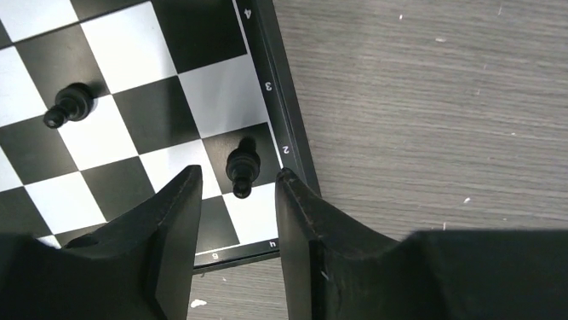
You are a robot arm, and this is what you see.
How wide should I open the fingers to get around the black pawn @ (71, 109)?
About 2.0 cm

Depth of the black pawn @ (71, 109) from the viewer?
About 15.6 cm

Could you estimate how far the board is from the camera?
About 14.9 cm

